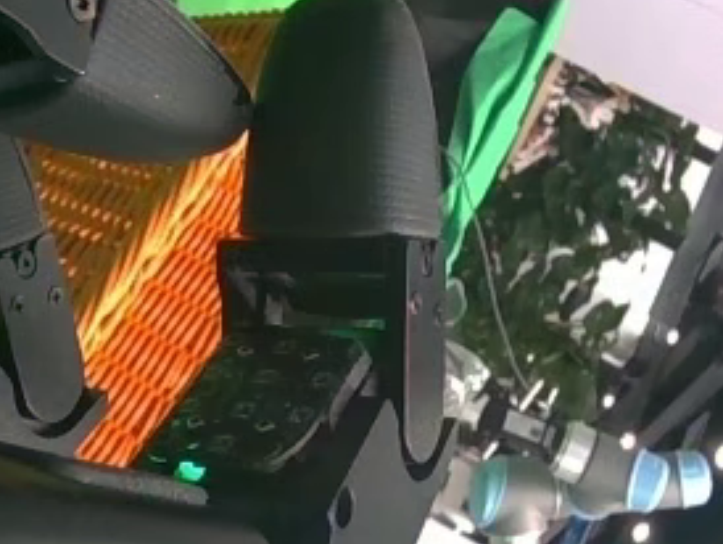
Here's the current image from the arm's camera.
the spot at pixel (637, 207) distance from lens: 469.5 cm
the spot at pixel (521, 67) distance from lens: 125.4 cm
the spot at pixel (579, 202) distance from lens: 460.1 cm
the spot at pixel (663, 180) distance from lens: 467.5 cm
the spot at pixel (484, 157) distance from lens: 126.6 cm
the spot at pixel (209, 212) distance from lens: 52.9 cm
